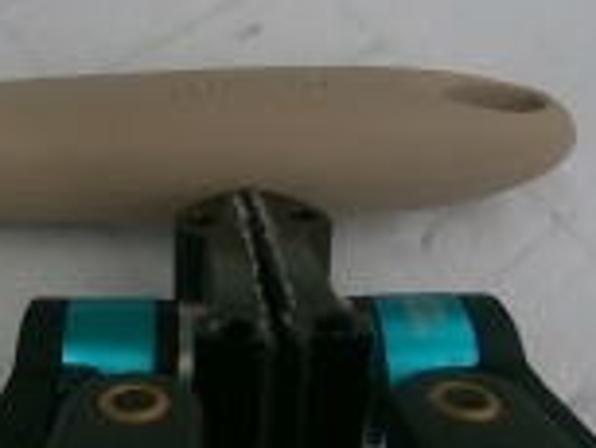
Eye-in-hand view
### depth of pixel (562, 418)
About 75 millimeters

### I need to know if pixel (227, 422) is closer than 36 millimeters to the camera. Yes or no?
No

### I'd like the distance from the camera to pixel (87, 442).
About 60 millimeters

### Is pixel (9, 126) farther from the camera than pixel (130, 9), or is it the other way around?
Pixel (130, 9)

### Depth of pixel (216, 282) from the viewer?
About 79 millimeters

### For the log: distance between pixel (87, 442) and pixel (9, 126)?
About 42 millimeters

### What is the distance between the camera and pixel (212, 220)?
About 89 millimeters

